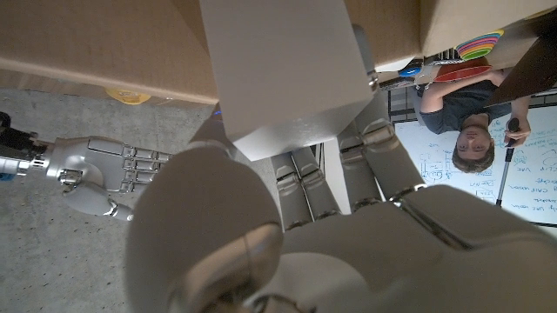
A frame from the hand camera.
Depth of the spot at column 129, row 118 from the viewer in centimetres? Return JSON.
=> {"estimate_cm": 74.3}
Which is at a greater distance from the camera, the spot at column 452, row 16 or the spot at column 88, row 33? Return JSON.
=> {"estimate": "spot at column 88, row 33"}
Please estimate how far the spot at column 88, row 33 lies from the spot at column 472, row 117. In centimetres, please. Return JSON.
=> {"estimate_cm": 169.8}
The spot at column 125, row 40 vs the spot at column 472, row 117, which is nearer the lens? Return JSON.
=> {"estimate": "spot at column 125, row 40"}
